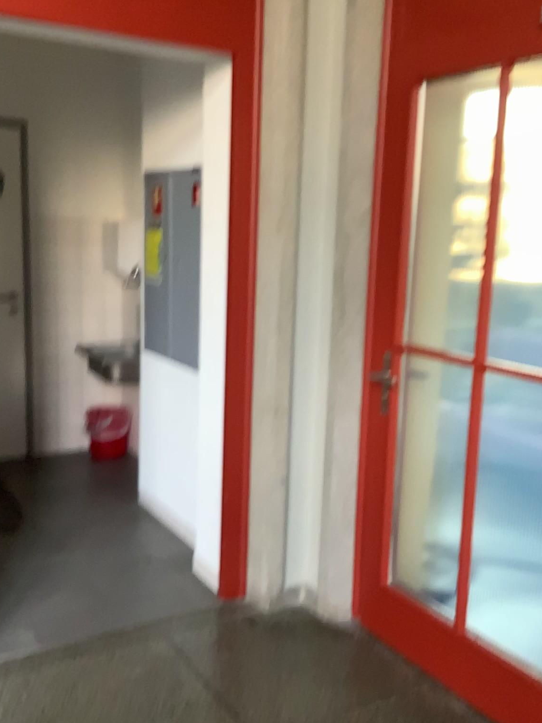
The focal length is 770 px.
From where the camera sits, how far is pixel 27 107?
4.59 meters

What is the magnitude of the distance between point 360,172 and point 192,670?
1828 millimetres

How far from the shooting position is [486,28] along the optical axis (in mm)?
2263

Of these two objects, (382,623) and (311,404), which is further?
(311,404)

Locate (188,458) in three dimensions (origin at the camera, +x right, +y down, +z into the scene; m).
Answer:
(-0.37, 0.45, 3.54)

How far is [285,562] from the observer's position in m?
3.10

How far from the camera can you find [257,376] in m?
2.92

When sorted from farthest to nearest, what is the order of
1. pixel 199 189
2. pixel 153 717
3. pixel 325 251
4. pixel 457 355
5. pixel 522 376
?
pixel 199 189
pixel 325 251
pixel 457 355
pixel 153 717
pixel 522 376

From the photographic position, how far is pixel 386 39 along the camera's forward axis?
263 cm

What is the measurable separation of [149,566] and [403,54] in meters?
2.28

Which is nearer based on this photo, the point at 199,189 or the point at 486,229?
the point at 486,229

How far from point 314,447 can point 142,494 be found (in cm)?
142

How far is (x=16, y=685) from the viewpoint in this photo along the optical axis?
2504 mm

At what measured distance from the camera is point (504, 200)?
7.33ft

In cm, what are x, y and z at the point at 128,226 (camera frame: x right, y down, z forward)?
(-91, -87, 497)

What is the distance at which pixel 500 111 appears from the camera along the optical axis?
87.1 inches

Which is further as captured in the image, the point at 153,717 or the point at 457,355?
the point at 457,355

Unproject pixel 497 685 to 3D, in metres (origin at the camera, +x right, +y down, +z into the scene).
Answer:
(0.69, 0.99, 2.35)

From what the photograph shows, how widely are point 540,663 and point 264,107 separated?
80.3 inches

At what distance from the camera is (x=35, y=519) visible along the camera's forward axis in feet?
12.7

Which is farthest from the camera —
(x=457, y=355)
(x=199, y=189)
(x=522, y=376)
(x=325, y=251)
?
(x=199, y=189)

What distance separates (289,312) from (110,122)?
259 centimetres

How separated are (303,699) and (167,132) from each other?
2515 mm
